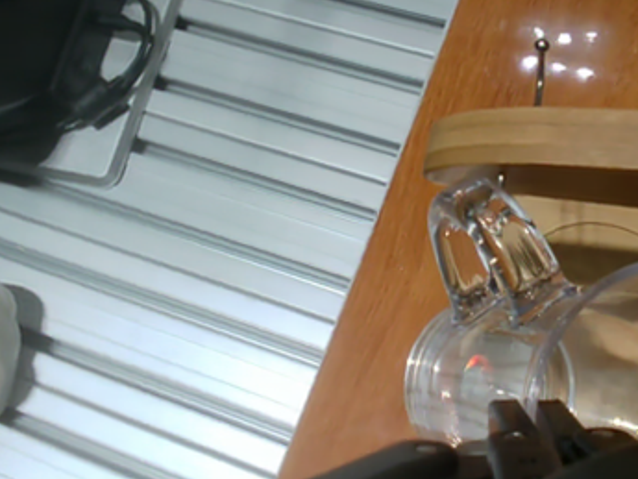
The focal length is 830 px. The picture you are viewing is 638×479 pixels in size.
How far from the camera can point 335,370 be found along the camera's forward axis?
0.469 m

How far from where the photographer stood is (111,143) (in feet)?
1.762

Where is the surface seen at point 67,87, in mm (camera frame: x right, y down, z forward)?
(-154, -93, 530)

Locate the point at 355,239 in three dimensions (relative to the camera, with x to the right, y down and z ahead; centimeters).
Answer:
(2.2, 0.0, 49.5)

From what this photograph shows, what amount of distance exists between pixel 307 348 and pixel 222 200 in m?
0.109

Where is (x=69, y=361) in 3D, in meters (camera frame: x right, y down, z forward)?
(-0.146, 0.071, 0.507)

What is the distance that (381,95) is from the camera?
0.521 meters

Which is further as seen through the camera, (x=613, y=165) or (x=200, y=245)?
(x=200, y=245)

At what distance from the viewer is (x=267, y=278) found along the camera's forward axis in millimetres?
499

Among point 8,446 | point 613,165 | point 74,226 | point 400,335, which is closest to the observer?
point 613,165

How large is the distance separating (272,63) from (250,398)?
0.214 meters

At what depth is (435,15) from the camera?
1.743ft

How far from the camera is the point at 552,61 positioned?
0.499m

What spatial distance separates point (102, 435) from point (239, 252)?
0.128 m

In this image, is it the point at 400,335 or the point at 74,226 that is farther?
the point at 74,226

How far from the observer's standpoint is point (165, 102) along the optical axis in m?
0.551

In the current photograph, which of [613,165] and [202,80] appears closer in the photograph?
[613,165]

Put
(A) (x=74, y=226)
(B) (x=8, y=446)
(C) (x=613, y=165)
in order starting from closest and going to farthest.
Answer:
(C) (x=613, y=165)
(B) (x=8, y=446)
(A) (x=74, y=226)

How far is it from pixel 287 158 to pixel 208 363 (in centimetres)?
13.3

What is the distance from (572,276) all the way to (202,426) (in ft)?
0.729

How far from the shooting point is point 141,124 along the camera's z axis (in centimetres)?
54.9

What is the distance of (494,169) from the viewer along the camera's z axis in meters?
0.262

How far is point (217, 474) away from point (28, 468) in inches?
4.33
